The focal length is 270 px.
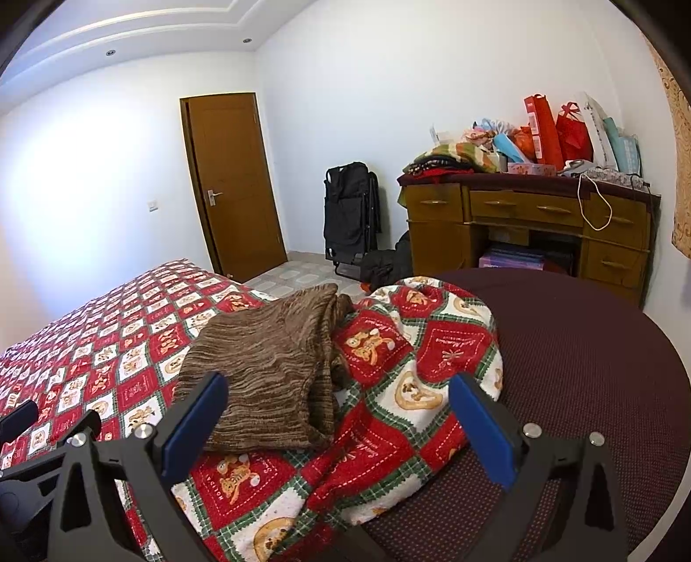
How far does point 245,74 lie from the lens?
7.262 ft

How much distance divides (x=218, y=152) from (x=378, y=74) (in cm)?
166.2

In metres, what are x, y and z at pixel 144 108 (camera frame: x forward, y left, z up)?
(1.595, 1.836, 1.657)

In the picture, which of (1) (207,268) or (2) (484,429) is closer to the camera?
(2) (484,429)

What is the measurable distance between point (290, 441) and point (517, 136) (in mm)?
1525

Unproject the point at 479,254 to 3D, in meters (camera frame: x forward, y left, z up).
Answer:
(1.168, -0.636, 0.132)

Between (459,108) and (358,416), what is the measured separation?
5.651ft

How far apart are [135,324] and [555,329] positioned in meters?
0.971

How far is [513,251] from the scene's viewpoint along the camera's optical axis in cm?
112.3

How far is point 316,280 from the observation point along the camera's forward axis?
235.1 cm

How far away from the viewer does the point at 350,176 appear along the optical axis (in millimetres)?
1964

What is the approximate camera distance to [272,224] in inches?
113.07

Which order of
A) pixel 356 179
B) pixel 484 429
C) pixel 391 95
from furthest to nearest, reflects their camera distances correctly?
pixel 356 179
pixel 391 95
pixel 484 429

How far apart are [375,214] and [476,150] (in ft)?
3.214

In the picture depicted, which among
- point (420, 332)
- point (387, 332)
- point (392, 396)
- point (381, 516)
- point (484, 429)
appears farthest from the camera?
point (420, 332)

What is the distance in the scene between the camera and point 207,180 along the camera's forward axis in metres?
2.210

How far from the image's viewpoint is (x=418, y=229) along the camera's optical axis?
4.021ft

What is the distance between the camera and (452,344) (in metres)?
0.276

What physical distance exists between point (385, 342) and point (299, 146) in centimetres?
252.2

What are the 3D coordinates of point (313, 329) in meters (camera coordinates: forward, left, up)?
(0.228, 0.028, -0.042)

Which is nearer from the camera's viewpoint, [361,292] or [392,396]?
[392,396]

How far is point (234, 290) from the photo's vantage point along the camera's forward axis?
71.1 centimetres

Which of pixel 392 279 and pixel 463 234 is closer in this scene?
pixel 463 234
